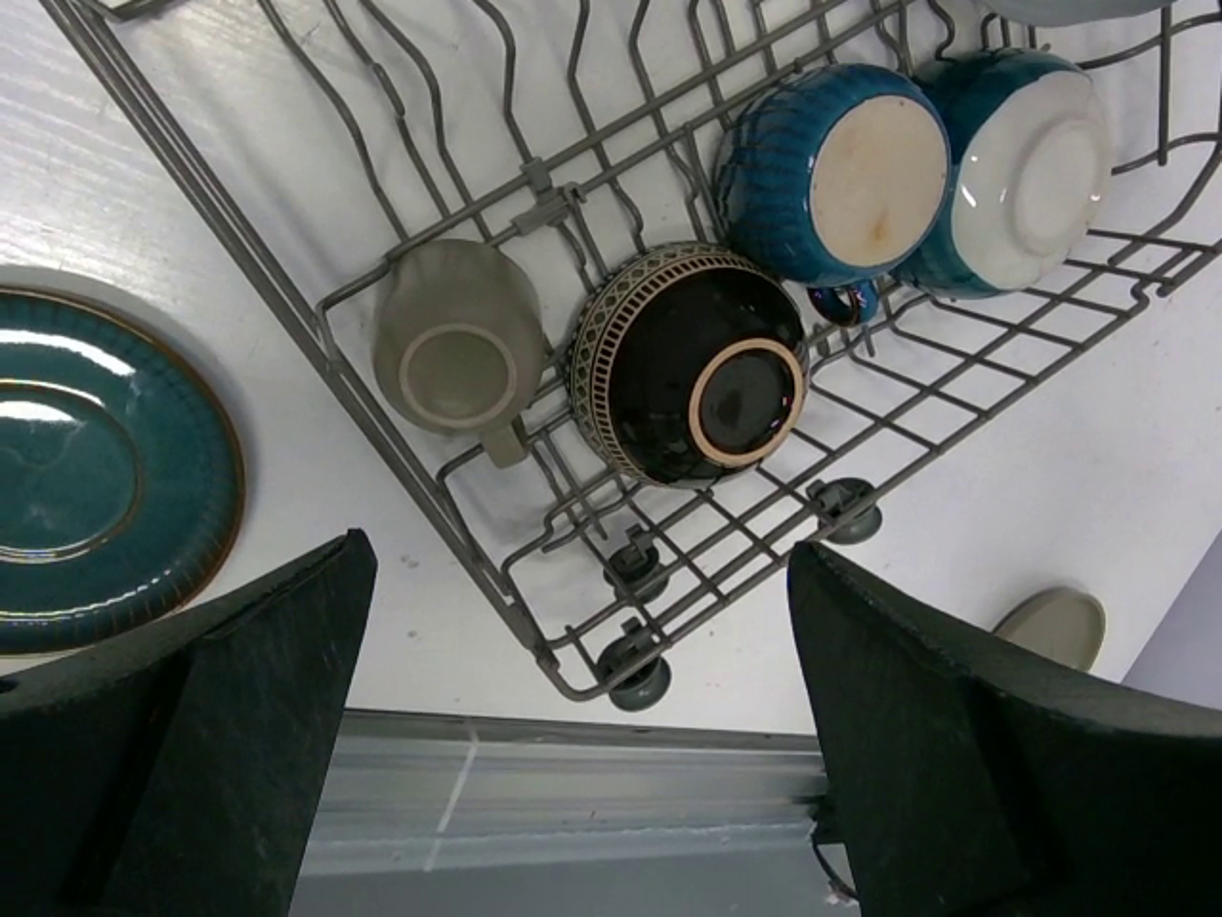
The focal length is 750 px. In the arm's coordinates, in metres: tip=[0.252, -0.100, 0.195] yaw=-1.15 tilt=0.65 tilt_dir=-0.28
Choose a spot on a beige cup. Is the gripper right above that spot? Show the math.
Beige cup: at (455, 354)
Going straight down, the gripper lands at: (429, 379)
Offset right in the picture ≈ 0.009 m
Offset up in the picture ≈ 0.009 m
Picture right, in the arm's axes = (cos(yaw), sin(yaw)) = (cos(-1.15), sin(-1.15)) = (0.408, -0.913)
Picture up, in the arm's axes = (-sin(yaw), cos(yaw)) = (0.913, 0.408)
Move = offset right · picture right + offset up · picture up = 0.009 · (0.408, -0.913) + 0.009 · (0.913, 0.408) = (0.012, -0.005) m
New position = tip + move = (0.252, -0.100) + (0.012, -0.005) = (0.264, -0.105) m
Distance to move = √(0.012² + (-0.005)²) = 0.013 m
Lined up (within 0.02 m)? 0.013 < 0.02, so yes
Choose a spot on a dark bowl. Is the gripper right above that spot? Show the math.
Dark bowl: at (688, 383)
Going straight down, the gripper lands at: (429, 379)
Offset right in the picture ≈ 0.096 m
Offset up in the picture ≈ -0.009 m
Picture right, in the arm's axes = (cos(yaw), sin(yaw)) = (cos(-1.15), sin(-1.15)) = (0.408, -0.913)
Picture up, in the arm's axes = (-sin(yaw), cos(yaw)) = (0.913, 0.408)
Move = offset right · picture right + offset up · picture up = 0.096 · (0.408, -0.913) + (-0.009) · (0.913, 0.408) = (0.031, -0.091) m
New position = tip + move = (0.252, -0.100) + (0.031, -0.091) = (0.283, -0.191) m
Distance to move = √(0.031² + (-0.091)²) = 0.096 m
Lined up (within 0.02 m)? 0.096 ≥ 0.02, so no
